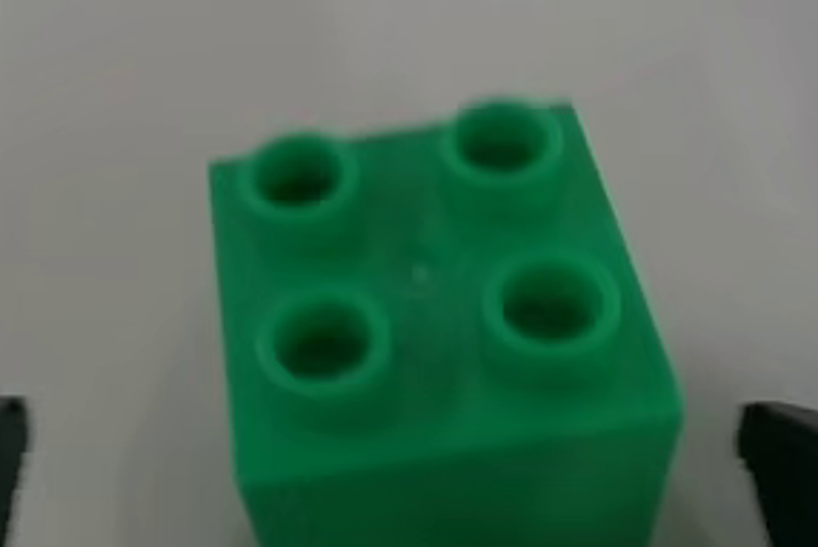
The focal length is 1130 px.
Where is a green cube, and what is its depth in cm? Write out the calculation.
Pixel: (436, 382)
Edge pixels: (231, 415), (662, 343)
Span in pixels = √((662 - 231)² + (415 - 343)²) = 437 px
Actual span ≈ 3.3 cm
Distance from the camera = focal length × actual span / span in pixels = 1130 × 3.3 / 437 = 8.5 cm
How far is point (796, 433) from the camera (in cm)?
9.2
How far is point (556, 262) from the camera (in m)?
0.084
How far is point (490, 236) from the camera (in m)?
0.092
